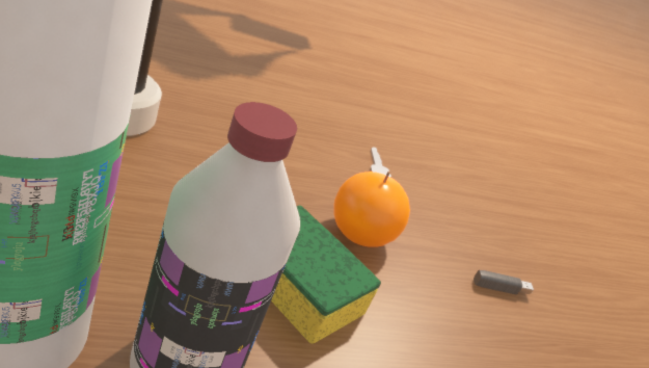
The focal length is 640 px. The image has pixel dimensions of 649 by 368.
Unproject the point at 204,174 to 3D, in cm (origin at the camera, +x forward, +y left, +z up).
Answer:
(30.3, 5.7, 0.5)

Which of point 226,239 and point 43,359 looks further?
point 43,359

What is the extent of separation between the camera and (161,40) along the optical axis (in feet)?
2.34

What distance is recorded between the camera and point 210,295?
0.31 m

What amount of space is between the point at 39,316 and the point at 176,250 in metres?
0.08

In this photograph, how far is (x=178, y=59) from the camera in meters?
0.69

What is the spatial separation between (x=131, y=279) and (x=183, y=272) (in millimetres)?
135

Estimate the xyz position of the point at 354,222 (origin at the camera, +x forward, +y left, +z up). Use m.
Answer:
(0.506, -0.024, -0.031)

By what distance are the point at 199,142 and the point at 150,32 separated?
111 mm

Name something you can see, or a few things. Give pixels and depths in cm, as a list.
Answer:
- bottle [217,265]: 30.1 cm
- sponge [322,283]: 43.4 cm
- plug [502,283]: 54.1 cm

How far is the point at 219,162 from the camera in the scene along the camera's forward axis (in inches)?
11.76

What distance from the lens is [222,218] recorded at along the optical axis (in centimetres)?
29.5

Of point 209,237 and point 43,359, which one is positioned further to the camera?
point 43,359

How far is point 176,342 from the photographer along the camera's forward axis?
33.4 centimetres

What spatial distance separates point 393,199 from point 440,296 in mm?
89

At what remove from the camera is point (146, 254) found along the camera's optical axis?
45.1 cm

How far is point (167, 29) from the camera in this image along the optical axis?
0.74 metres

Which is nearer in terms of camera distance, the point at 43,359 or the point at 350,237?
the point at 43,359
